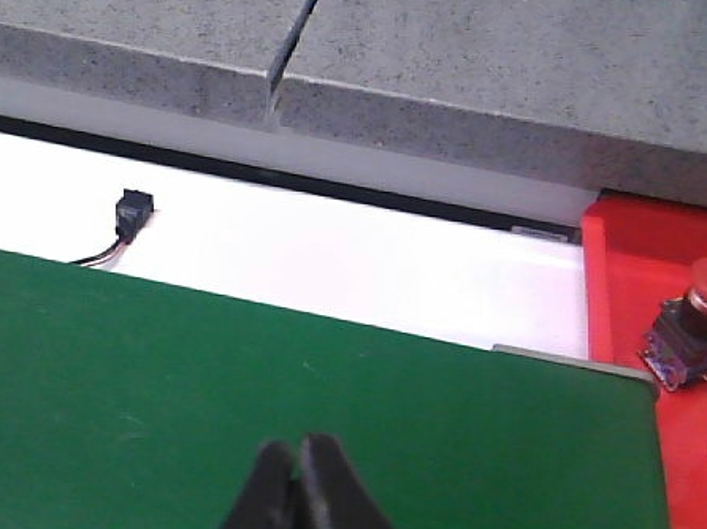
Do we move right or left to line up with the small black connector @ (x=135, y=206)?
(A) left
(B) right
A

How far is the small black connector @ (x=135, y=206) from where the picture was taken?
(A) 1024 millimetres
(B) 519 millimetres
B

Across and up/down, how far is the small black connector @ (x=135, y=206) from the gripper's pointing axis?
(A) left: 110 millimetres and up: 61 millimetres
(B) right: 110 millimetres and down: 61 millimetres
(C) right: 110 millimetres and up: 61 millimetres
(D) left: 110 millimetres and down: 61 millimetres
D

